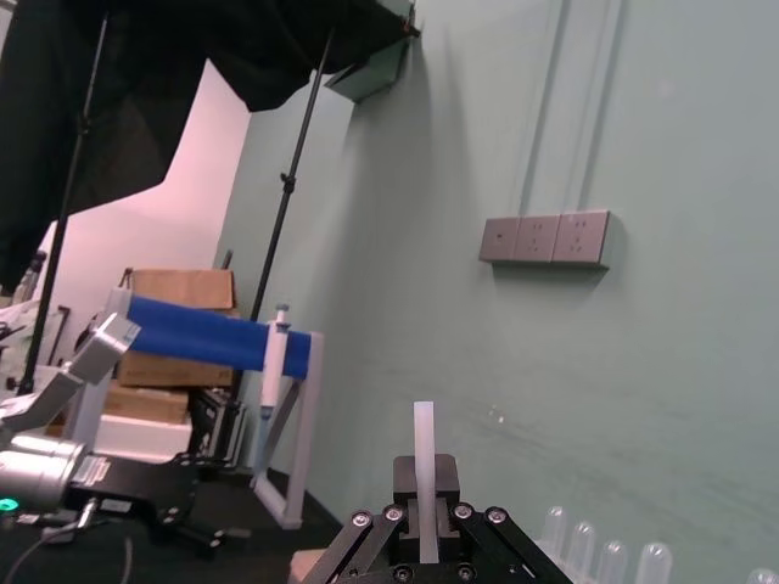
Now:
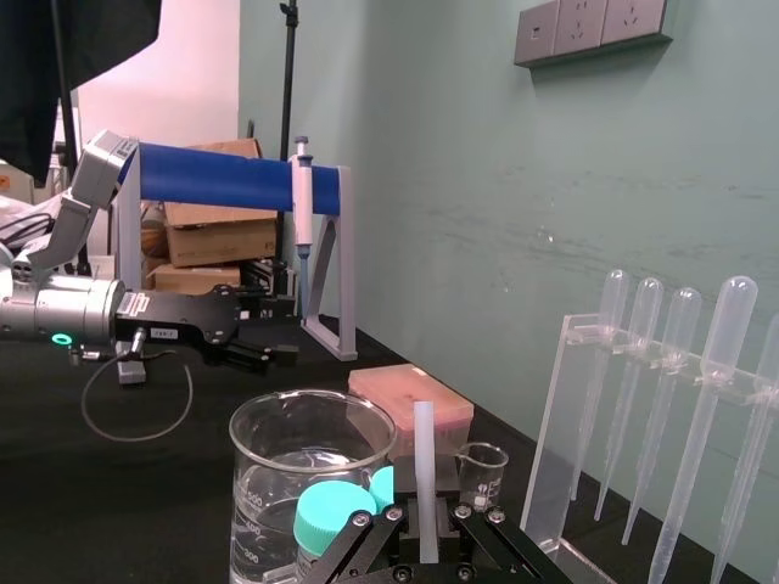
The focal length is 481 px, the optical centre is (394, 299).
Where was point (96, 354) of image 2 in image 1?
[34, 518]
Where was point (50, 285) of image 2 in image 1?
[13, 444]
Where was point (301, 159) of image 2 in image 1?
[279, 326]
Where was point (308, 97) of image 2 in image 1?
[289, 244]
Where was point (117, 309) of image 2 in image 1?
[74, 476]
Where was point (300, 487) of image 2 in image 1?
out of view
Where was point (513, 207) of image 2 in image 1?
[468, 383]
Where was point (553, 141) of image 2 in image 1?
[508, 330]
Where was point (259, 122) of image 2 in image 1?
[238, 254]
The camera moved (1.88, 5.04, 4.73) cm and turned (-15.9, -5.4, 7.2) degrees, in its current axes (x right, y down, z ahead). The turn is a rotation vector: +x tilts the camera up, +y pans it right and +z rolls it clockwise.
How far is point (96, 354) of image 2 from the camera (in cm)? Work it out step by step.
Match in image 1: (34, 518)
Lens distortion: small
Without the rotation = (34, 518) rotated by (15.9, 5.4, -7.2) degrees = (145, 398)
Parallax in x = 145 − 96 = 49 px
Pixels from centre = 145 − 394 = -249 px
Depth = (focal length × move right − pixels from centre × move ahead) / parallax = (481 × 1.88 − (-249) × 4.73) / 49 = (904.28 − (-1177.77)) / 49 = 2082.05 / 49 = 42.5 cm
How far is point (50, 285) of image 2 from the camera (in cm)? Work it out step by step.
Match in image 1: (13, 444)
Lens distortion: small
Without the rotation = (13, 444) rotated by (15.9, 5.4, -7.2) degrees = (109, 340)
Parallax in x = 109 − 50 = 59 px
Pixels from centre = 109 − 394 = -285 px
Depth = (focal length × move right − pixels from centre × move ahead) / parallax = (481 × 1.88 − (-285) × 4.73) / 59 = (904.28 − (-1348.05)) / 59 = 2252.33 / 59 = 38.2 cm
